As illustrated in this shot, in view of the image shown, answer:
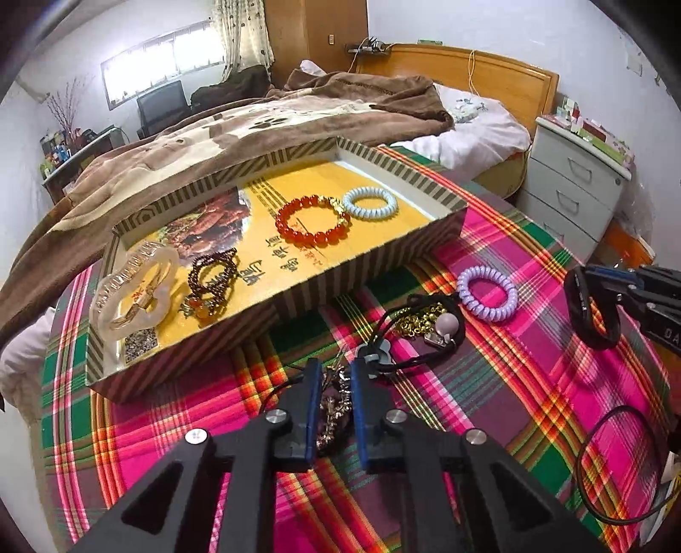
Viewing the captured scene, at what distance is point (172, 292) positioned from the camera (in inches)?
7.52

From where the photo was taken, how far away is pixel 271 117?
2.634 ft

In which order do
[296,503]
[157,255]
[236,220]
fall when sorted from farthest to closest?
1. [236,220]
2. [157,255]
3. [296,503]

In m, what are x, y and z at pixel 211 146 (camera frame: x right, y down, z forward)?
(-0.364, -0.434, 0.598)

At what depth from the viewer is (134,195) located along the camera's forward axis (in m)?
0.45

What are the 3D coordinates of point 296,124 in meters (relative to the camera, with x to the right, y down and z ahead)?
(-0.129, -0.533, 0.673)

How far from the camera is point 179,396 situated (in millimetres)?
139

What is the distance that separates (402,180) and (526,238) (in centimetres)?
15.0

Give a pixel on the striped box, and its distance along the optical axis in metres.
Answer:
(383,259), 0.177 metres

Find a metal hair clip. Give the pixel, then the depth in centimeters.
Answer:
[334, 403], 12.0 centimeters

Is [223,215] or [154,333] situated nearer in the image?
[154,333]

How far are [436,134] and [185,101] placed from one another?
2187mm

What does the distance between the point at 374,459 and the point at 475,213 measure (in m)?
0.27

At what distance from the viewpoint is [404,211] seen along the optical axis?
0.802 feet

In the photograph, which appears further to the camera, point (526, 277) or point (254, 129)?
point (254, 129)

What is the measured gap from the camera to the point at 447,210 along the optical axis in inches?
8.60

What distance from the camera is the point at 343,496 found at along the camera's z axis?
0.10 m

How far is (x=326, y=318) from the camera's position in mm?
174

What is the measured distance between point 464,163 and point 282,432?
2.329 feet
